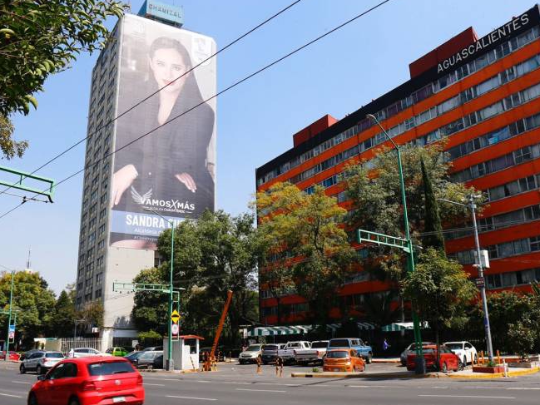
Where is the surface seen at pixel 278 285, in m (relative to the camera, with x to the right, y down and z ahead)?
(0.96, 9.60, 56.48)

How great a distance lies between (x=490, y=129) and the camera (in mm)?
48374

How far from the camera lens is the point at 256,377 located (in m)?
28.6

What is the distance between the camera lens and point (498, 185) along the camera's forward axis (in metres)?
47.3

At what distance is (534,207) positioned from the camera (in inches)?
1725

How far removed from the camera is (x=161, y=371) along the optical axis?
37.2 metres

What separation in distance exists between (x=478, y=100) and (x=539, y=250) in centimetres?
1648

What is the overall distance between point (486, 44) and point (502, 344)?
34003 mm

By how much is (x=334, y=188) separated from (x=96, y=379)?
197 ft

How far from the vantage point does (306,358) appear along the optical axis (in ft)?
123

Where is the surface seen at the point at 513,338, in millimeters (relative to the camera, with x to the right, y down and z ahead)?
(12121, 6790, 24142)

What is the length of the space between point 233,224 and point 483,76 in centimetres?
3213

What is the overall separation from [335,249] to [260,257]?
435 inches

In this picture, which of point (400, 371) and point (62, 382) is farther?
point (400, 371)

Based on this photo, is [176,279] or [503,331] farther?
[176,279]

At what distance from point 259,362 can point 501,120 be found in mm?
33527

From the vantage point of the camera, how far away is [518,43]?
46.6 m

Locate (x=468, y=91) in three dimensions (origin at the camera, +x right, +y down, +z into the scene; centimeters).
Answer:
(2082, -1171, 5107)

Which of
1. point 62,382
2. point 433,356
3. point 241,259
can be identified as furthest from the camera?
point 241,259

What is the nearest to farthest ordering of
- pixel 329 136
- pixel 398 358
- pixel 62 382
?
pixel 62 382 < pixel 398 358 < pixel 329 136

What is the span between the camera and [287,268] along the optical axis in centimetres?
5290

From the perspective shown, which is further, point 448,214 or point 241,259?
point 241,259

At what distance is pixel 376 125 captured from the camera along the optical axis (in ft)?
200
